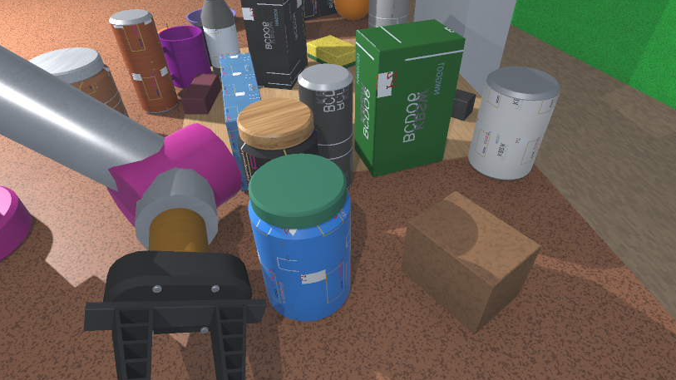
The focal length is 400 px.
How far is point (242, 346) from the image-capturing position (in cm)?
24.0

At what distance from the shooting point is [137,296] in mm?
241

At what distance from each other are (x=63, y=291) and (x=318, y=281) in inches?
9.53

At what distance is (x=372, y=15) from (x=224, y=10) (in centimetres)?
31.4

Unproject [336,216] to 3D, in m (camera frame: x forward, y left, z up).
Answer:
(0.275, 0.001, -0.018)

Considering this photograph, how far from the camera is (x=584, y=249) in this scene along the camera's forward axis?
38.8 centimetres

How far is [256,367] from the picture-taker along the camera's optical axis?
30.7 centimetres

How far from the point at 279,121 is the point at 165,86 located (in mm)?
342

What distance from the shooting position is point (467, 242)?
312 millimetres

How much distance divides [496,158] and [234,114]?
0.947 feet

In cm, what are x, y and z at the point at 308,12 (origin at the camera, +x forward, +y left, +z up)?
(90.0, 6.5, 39.4)

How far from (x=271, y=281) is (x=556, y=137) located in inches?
88.02

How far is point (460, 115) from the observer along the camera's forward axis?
0.57 m

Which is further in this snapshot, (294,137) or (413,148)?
(413,148)

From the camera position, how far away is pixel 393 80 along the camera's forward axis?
0.40m

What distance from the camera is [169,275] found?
0.25 meters

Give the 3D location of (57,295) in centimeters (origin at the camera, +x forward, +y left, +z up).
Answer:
(36.0, 24.9, -9.4)

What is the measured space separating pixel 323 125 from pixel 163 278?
0.680 feet

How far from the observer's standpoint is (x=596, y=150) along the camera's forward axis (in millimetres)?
2049
